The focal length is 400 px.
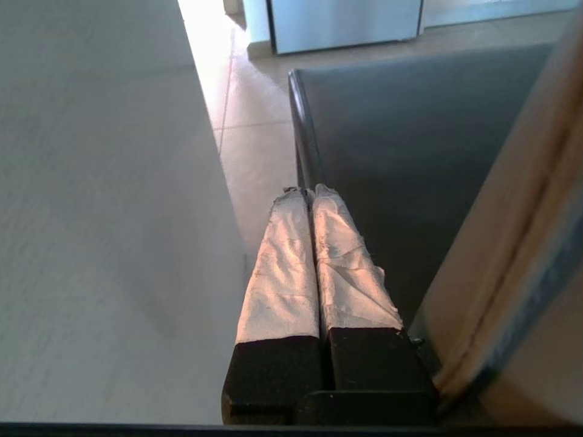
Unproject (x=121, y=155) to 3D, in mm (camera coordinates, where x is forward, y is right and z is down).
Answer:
(316, -139, -51)

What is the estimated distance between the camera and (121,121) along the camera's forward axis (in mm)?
321

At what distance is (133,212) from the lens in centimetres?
33.3

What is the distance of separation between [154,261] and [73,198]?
0.14 metres

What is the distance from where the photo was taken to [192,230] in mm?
523

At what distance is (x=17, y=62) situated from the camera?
0.20 metres

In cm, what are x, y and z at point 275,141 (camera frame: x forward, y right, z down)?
(137.5, -5.6, -26.7)

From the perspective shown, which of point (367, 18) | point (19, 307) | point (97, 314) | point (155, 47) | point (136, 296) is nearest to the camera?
point (19, 307)

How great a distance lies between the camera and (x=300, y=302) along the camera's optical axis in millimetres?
89

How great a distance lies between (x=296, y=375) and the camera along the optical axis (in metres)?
0.07

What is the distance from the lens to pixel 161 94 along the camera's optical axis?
0.44 m

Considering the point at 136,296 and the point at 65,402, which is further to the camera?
the point at 136,296

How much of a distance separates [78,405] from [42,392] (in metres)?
0.04

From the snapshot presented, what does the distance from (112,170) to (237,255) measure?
0.61 metres

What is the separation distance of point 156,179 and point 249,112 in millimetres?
1186

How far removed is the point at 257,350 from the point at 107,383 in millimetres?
240

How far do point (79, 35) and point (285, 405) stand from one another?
0.29 m

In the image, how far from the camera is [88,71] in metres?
0.27

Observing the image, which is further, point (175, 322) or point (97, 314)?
point (175, 322)

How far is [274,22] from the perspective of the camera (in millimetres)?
1700

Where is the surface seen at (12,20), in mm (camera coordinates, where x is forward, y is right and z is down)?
(195, -143, -102)

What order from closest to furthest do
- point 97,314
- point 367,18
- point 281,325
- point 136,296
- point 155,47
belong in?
point 281,325
point 97,314
point 136,296
point 155,47
point 367,18

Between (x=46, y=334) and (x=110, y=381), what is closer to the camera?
(x=46, y=334)
